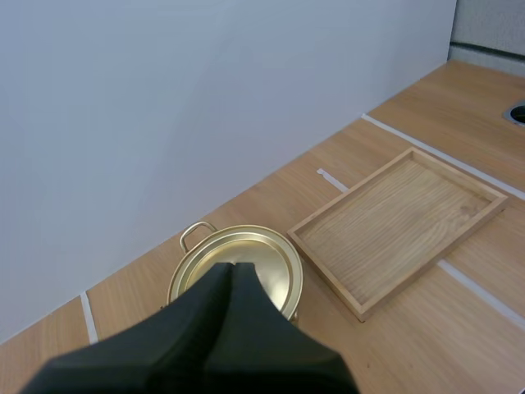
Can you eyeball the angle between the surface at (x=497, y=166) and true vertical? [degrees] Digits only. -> 90
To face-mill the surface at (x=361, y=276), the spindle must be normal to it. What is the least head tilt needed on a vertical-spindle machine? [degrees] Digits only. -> 1
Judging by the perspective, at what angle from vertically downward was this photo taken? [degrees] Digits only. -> 44
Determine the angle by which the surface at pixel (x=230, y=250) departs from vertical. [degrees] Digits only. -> 82
